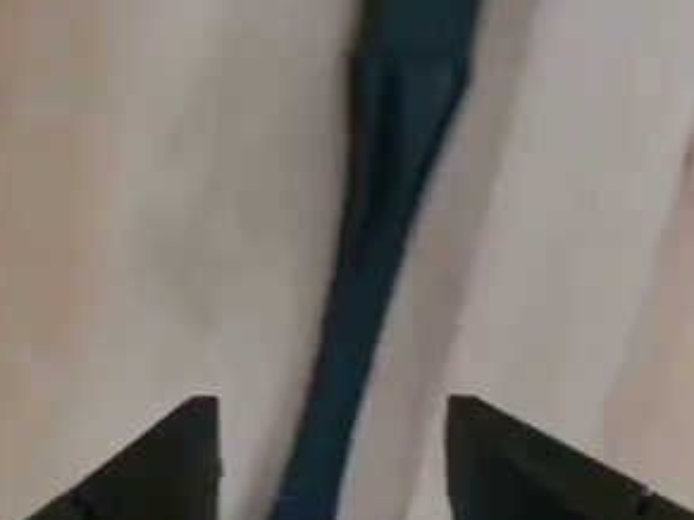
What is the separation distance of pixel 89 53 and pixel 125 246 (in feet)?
0.16

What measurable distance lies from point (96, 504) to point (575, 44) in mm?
175

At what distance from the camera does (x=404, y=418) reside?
216 millimetres

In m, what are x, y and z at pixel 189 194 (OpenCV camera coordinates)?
(-0.041, -0.017, 0.198)

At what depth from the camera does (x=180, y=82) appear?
0.19 metres

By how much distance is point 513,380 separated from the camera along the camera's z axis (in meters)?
0.22

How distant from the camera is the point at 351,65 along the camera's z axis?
198 millimetres

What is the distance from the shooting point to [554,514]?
2.85 inches

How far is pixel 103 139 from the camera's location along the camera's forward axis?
193mm

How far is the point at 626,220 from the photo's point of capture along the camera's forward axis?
0.21 m

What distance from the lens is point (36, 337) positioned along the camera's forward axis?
199 millimetres

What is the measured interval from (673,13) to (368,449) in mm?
138

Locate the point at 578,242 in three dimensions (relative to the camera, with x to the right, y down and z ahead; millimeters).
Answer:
(61, -4, 213)

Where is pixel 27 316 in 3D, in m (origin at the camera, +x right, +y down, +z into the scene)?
(-0.085, 0.015, 0.198)

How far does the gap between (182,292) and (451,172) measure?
77mm

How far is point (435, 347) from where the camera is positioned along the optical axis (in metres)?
0.21

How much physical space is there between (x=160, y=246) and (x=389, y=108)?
6.9 centimetres

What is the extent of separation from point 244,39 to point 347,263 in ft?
0.21
